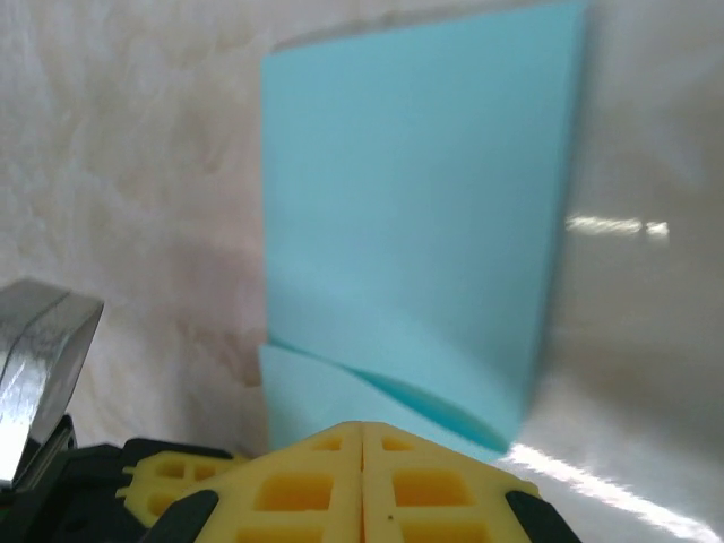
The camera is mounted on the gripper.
(1) Which is further into the scene, the surface at (347, 172) or the surface at (218, 328)?
a. the surface at (218, 328)
b. the surface at (347, 172)
Solution: a
(2) Please tell me the depth of the surface at (186, 440) as seen from the camera.
a. 73.2 centimeters
b. 137.1 centimeters
c. 39.1 centimeters
d. 20.9 centimeters
Solution: d
(3) What is the distance between the camera and the surface at (264, 151)?
a. 15.2 centimeters
b. 64.1 centimeters
c. 7.4 centimeters
d. 31.3 centimeters
Solution: a
(4) dist the surface at (218, 328) to the surface at (186, 440)?
a. 6.7 centimeters
b. 4.0 centimeters
Solution: a
(5) Work out which of the surface at (543, 440) and the surface at (648, 74) is closer to the camera.
a. the surface at (543, 440)
b. the surface at (648, 74)
Solution: b
(6) Where along the depth axis is the surface at (188, 72), counting from the camera?
a. 17.2 centimeters
b. 27.6 centimeters
c. 44.4 centimeters
d. 71.3 centimeters
Solution: a
